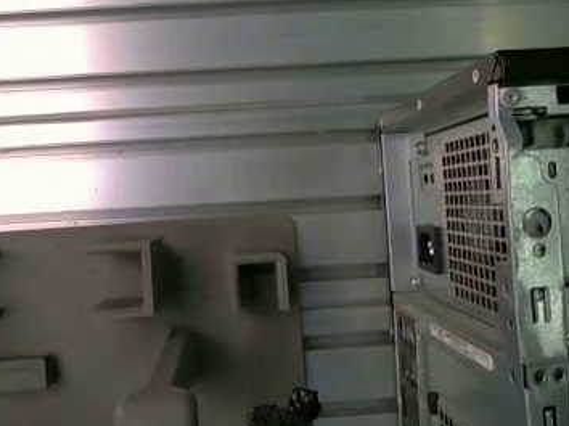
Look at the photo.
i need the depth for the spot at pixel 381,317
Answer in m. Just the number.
0.380
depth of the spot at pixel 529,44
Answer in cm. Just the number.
38.5
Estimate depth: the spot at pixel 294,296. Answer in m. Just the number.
0.369
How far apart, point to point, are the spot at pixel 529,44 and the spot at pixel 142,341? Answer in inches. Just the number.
11.3
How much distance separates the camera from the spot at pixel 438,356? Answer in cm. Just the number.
29.8
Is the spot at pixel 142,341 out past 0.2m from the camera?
yep
